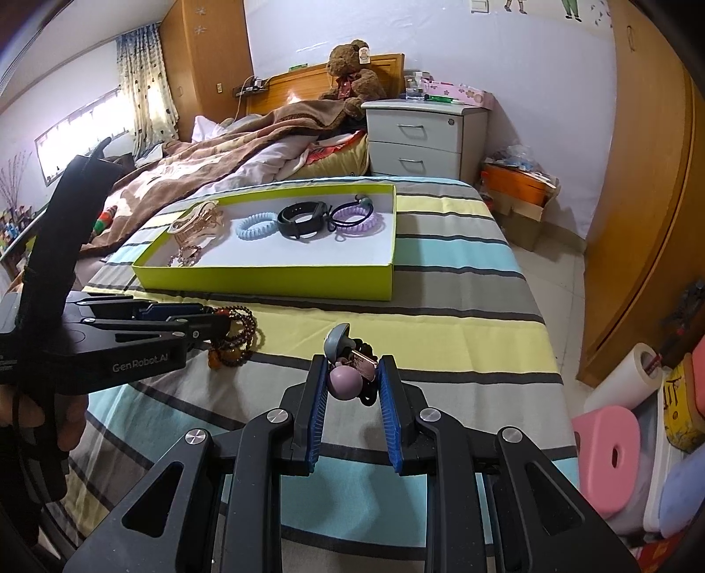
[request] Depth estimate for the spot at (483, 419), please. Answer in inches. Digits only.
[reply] 5.1
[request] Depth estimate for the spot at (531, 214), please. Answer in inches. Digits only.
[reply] 34.9
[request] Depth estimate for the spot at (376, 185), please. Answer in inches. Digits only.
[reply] 11.3
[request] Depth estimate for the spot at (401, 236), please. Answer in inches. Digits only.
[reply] 10.4
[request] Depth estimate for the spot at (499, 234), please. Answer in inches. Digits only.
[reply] 10.1
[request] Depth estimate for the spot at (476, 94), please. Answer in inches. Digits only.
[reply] 31.8
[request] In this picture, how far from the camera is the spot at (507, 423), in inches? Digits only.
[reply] 4.9
